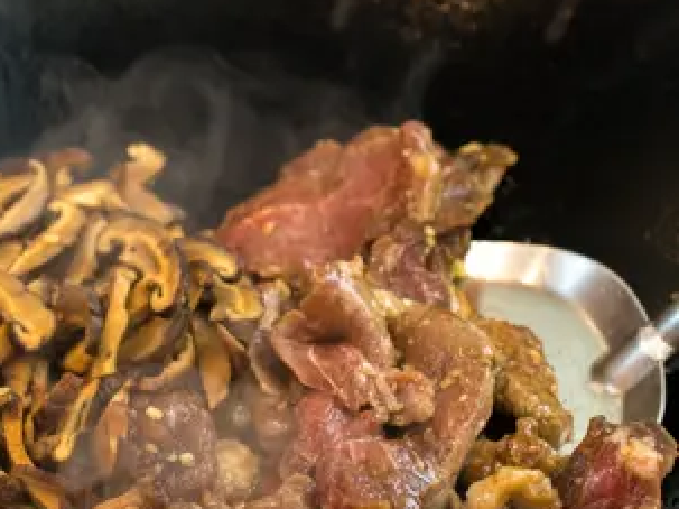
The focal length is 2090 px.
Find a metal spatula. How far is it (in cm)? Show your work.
Location: (579, 326)
Edges: (473, 241), (664, 398)
Span in the image = √((664 - 473)² + (398 - 241)²) = 247 px
Physical span ≈ 8.5 cm
Distance from the camera = focal length · physical span / span in the image = 2090 · 8.5 / 247 = 71.9 cm
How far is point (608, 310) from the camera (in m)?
0.719
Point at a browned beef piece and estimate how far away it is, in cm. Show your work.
Location: (364, 198)
Edges: (220, 238), (514, 155)
Span in the image = √((514 - 220)² + (238 - 155)²) = 305 px
Physical span ≈ 10.8 cm
Distance from the camera = focal length · physical span / span in the image = 2090 · 10.8 / 305 = 74.0 cm
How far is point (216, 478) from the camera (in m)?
0.646
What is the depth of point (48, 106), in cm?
79.0
